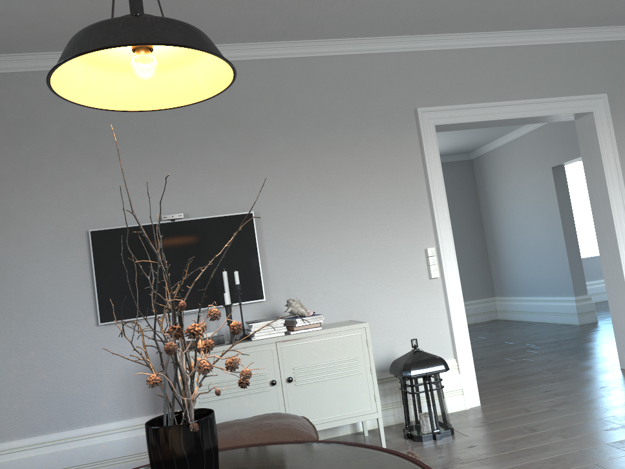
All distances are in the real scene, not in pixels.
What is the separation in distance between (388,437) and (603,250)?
2.43 m

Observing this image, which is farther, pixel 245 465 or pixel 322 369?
pixel 322 369

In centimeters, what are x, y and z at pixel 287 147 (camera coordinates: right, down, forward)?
(-18, -61, 403)

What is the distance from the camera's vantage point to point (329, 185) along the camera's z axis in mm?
4065

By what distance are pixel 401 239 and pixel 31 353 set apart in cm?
255

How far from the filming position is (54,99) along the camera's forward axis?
3725mm

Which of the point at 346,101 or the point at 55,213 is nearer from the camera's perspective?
the point at 55,213

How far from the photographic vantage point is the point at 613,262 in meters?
4.59

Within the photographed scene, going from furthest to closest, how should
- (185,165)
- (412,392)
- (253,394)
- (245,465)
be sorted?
1. (185,165)
2. (412,392)
3. (253,394)
4. (245,465)

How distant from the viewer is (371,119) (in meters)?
4.19

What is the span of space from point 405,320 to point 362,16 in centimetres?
210

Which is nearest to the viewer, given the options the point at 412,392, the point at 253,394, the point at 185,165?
the point at 253,394

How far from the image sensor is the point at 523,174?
26.9ft

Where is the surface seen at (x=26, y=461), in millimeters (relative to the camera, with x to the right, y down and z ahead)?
(-1712, 1357, 3429)

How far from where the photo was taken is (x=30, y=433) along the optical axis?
11.4 ft

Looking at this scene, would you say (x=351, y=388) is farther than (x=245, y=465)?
Yes

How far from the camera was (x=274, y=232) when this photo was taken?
3.94 meters

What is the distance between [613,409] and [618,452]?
809mm

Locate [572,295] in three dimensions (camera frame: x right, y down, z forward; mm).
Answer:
(3394, 791, 7487)

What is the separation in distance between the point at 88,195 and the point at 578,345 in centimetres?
497

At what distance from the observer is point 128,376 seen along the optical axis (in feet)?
12.0

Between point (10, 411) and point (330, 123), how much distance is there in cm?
279

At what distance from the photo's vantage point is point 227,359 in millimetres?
1338
